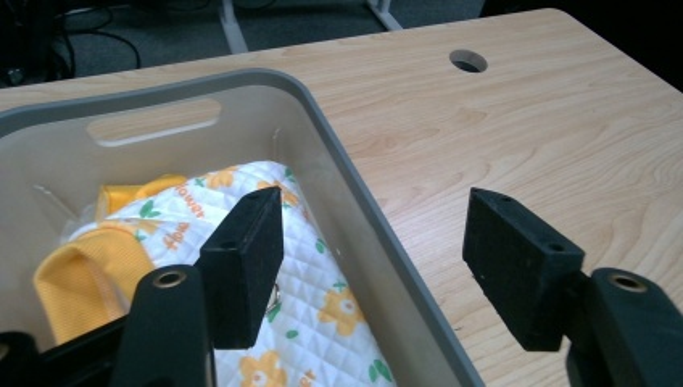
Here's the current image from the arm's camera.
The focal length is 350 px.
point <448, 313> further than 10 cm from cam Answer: yes
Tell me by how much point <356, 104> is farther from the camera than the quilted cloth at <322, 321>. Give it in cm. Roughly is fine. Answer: 17 cm
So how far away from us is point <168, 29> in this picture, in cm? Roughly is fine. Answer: 149 cm
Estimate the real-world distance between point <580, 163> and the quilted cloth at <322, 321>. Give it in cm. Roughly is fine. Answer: 32 cm
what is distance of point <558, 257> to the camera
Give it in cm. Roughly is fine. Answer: 7 cm
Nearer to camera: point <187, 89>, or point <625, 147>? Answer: point <187, 89>
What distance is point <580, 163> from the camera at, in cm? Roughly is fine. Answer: 35 cm
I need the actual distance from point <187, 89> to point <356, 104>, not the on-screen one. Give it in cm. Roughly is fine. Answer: 19 cm
